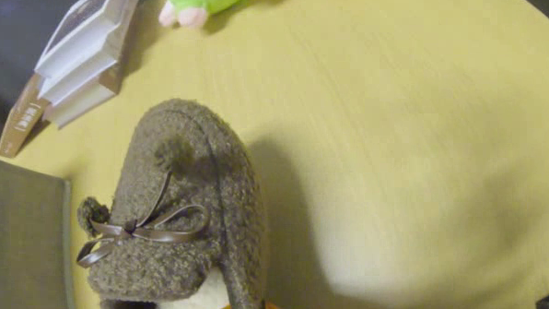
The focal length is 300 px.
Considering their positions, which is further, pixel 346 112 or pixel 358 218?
pixel 346 112

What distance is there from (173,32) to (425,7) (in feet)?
1.19

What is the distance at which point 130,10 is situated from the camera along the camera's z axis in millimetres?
452

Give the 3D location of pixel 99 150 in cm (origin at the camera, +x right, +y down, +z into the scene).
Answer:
(-24.0, -1.3, 36.8)

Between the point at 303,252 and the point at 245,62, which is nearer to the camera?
the point at 303,252

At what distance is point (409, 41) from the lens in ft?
0.89

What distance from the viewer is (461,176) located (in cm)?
20.1

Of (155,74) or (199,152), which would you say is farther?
(155,74)

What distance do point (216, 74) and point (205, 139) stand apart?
221 mm

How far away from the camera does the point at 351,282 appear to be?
0.642ft

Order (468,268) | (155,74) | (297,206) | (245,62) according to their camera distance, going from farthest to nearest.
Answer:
(155,74) → (245,62) → (297,206) → (468,268)

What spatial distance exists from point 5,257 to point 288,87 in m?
0.38

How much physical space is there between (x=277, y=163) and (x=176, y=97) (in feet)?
0.57

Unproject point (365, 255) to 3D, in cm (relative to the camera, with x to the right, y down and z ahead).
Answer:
(6.7, 8.1, 20.1)

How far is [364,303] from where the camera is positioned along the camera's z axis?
7.31 inches

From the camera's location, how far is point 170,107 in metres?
0.16

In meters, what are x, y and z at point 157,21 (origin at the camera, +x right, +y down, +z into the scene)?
(-0.202, -0.284, 0.472)

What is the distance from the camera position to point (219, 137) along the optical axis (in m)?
0.15

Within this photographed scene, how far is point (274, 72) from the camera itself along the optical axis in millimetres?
310

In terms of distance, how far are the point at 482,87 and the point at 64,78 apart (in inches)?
20.70

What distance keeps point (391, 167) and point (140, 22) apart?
1.791 feet

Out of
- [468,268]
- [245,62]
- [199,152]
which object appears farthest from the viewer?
[245,62]

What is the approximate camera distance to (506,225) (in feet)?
0.56
